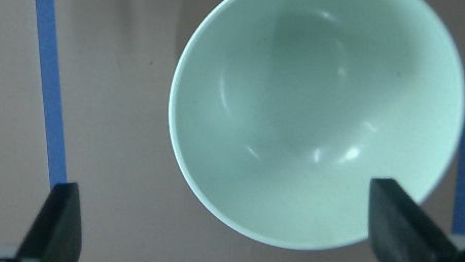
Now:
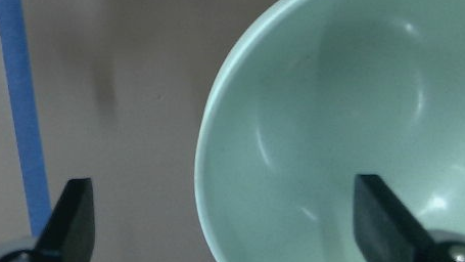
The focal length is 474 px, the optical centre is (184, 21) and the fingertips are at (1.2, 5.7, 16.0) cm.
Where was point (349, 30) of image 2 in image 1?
[289, 18]
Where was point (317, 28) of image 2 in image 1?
[263, 13]
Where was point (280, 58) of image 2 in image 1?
[239, 37]
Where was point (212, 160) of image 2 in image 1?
[184, 110]
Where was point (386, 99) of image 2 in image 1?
[319, 74]
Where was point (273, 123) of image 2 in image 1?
[235, 88]
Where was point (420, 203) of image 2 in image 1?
[342, 154]
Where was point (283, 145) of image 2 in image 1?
[243, 106]
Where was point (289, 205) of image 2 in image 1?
[246, 152]
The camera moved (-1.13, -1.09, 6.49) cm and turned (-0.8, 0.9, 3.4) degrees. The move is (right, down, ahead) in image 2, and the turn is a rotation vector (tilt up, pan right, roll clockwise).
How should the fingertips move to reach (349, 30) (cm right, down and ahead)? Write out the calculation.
In image 1: (289, 18)
Lens distortion: small
Without the rotation = (289, 18) rotated by (0.8, -0.9, -3.4) degrees = (281, 5)
Parallax in x = 281 - 349 = -68 px
Pixels from centre = 281 - 184 = 97 px
Depth = (focal length × move right - pixels from centre × move ahead) / parallax = (474 × (-1.13) - 97 × 6.49) / (-68) = (-535.62 - 629.53) / (-68) = -1165.15 / (-68) = 17.1 cm
Right of the camera = (x - centre x) × depth / focal length = (349 - 184) × 17.1 / 474 = 6.0 cm
Down from the camera = (y - centre y) × depth / focal length = (30 - 21) × 17.1 / 474 = 0.3 cm
From the fingertips = (right, down, depth) - fingertips = (6.0, 0.3, 17.1) - (1.2, 5.7, 16.0) = (4.8, -5.4, 1.1) cm
Between the fingers? no
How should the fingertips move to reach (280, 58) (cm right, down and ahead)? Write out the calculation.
In image 1: (239, 37)
Lens distortion: small
Without the rotation = (239, 37) rotated by (0.8, -0.9, -3.4) degrees = (232, 27)
Parallax in x = 232 - 280 = -48 px
Pixels from centre = 232 - 184 = 48 px
Depth = (focal length × move right - pixels from centre × move ahead) / parallax = (474 × (-1.13) - 48 × 6.49) / (-48) = (-535.62 - 311.52) / (-48) = -847.14 / (-48) = 17.6 cm
Right of the camera = (x - centre x) × depth / focal length = (280 - 184) × 17.6 / 474 = 3.6 cm
Down from the camera = (y - centre y) × depth / focal length = (58 - 21) × 17.6 / 474 = 1.4 cm
From the fingertips = (right, down, depth) - fingertips = (3.6, 1.4, 17.6) - (1.2, 5.7, 16.0) = (2.4, -4.3, 1.6) cm
Between the fingers? no
